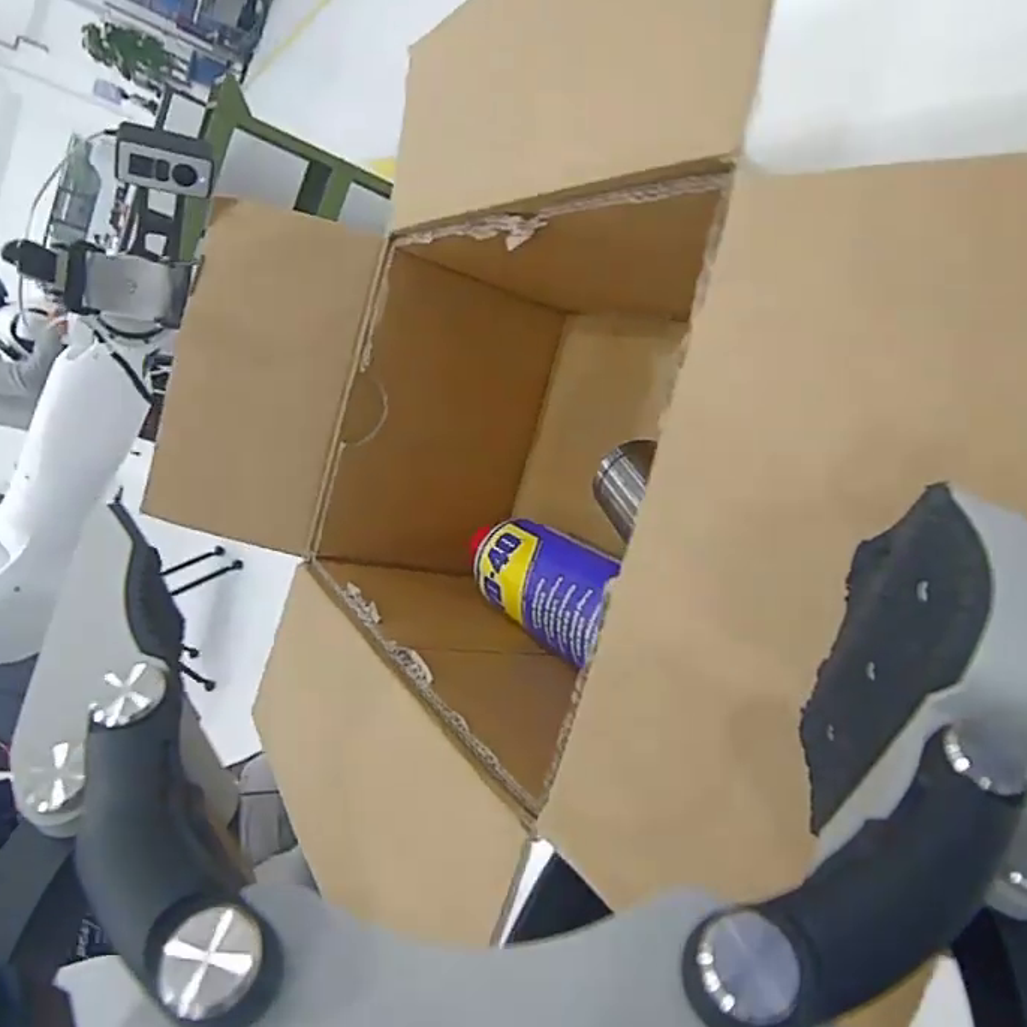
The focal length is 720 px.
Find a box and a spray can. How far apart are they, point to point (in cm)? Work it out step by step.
Box: at (973, 321), depth ≈ 15.5 cm
Spray can: at (547, 580), depth ≈ 41.6 cm
Offset in the image plane ≈ 12.6 cm
Depth offset = 41.6 - 15.5 = 26.1 cm
Total distance = sqrt(offset in the image plane^2 + depth offset^2) = sqrt(12.6^2 + 26.1^2) = 29.0 cm
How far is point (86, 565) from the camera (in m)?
0.100
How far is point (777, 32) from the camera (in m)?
0.429
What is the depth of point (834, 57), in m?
0.389
